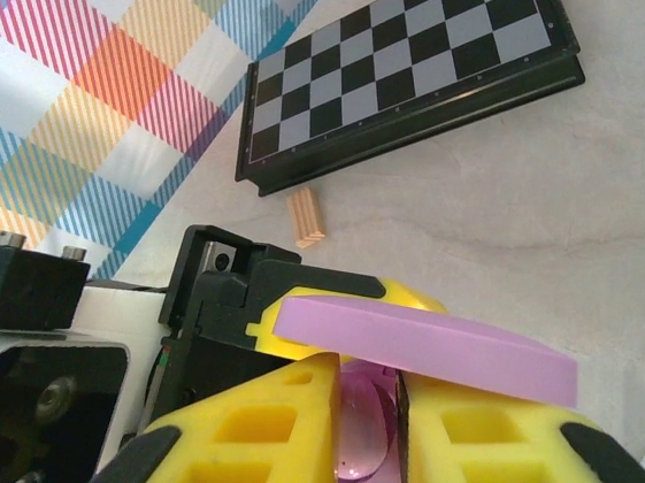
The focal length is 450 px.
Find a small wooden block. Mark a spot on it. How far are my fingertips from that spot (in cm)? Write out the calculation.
Where the fingertips would meet: pixel (369, 379), depth ~ 9.3 cm
Small wooden block: pixel (305, 217), depth ~ 46.1 cm
Ahead = object depth - fingertip depth = 46.1 - 9.3 = 36.8 cm
Right of the fingertips ~ -6.0 cm
Down from the fingertips ~ -2.6 cm
Distance = sqrt(ahead**2 + right**2 + down**2) = sqrt(36.8**2 + (-6.0)**2 + (-2.6)**2) = 37.4 cm
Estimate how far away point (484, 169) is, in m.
0.398
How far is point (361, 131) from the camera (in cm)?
43.4
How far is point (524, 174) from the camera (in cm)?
37.7
